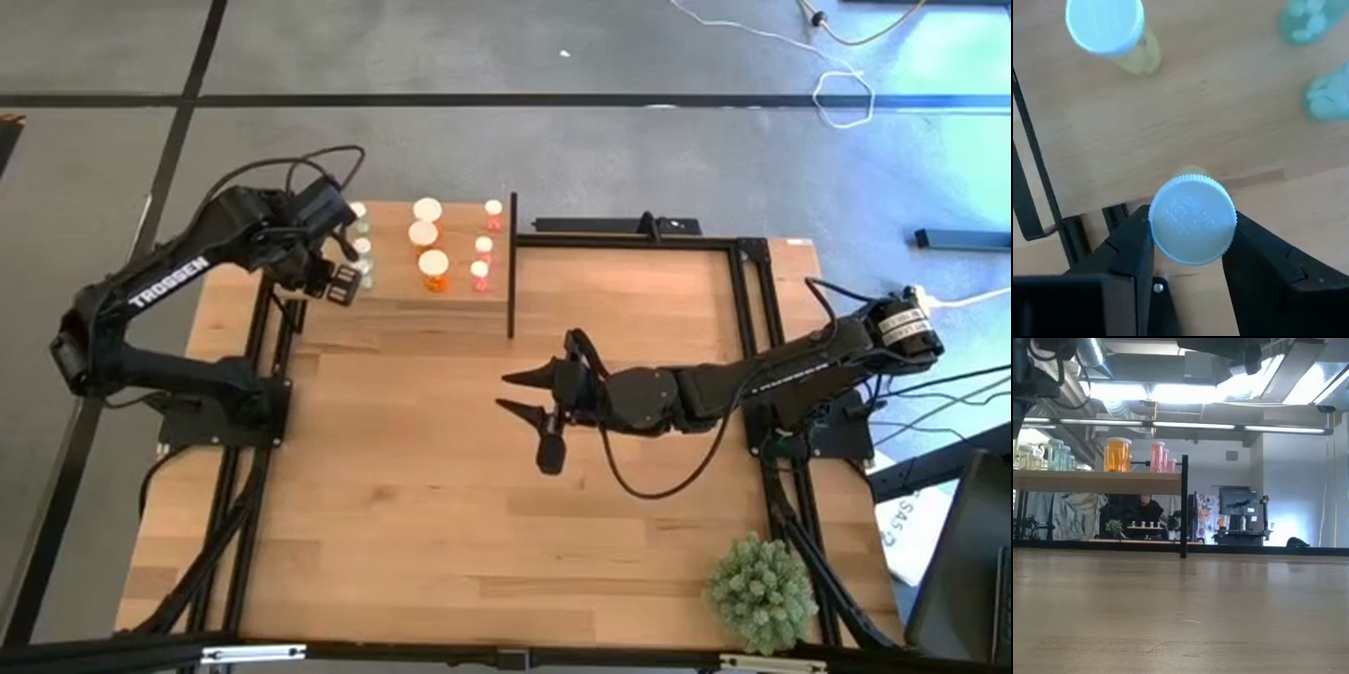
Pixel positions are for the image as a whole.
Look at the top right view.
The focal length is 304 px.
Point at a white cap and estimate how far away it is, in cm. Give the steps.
Pixel: (1191, 221)
Edges: (1161, 251), (1224, 188)
Span in the image = sqrt((1224 - 1161)^2 + (251 - 188)^2) = 89 px
Actual span ≈ 2.6 cm
Depth = focal length * actual span / span in the image = 304 * 2.6 / 89 = 8.9 cm
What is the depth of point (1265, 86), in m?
0.141
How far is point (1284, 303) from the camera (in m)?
0.063
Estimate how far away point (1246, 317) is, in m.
0.083
